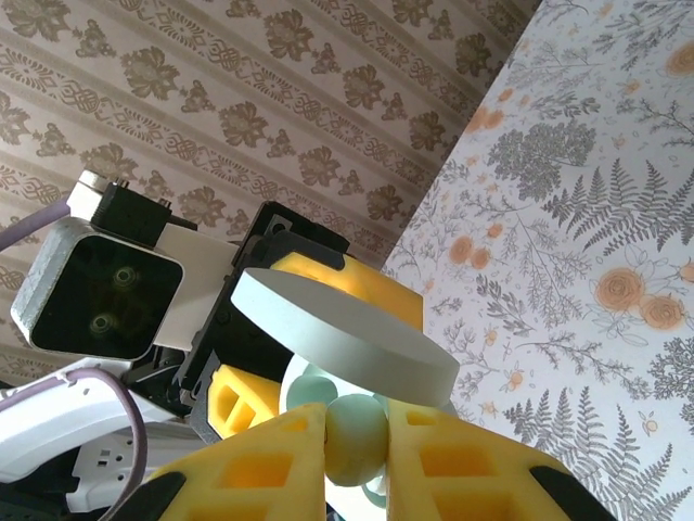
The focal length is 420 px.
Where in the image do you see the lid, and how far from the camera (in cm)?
(348, 335), 7.2 cm

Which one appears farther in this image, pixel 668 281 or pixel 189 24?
pixel 189 24

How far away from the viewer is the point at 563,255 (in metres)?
0.439

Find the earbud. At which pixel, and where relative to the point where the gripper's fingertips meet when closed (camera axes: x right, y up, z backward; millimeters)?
(352, 439), offset (-1, 1, 10)

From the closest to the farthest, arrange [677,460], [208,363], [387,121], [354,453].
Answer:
[354,453]
[208,363]
[677,460]
[387,121]

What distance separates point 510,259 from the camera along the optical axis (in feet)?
1.628

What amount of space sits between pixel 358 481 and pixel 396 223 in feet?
2.326

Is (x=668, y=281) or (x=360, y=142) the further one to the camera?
(x=360, y=142)

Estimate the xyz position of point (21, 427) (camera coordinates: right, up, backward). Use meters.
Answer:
(-0.257, -0.130, -0.327)

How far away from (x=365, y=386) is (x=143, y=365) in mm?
271

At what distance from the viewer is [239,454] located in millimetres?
69

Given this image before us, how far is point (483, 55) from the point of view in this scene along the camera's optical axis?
0.705 m

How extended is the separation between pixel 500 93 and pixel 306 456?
26.15 inches

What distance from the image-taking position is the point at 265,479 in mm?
72

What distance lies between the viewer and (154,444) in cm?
44.1

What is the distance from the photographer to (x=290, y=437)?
74 millimetres

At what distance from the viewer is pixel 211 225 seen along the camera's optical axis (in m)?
0.673

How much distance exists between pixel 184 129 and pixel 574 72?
0.525m

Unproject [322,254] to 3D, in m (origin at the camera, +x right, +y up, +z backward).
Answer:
(-0.009, 0.002, -0.144)
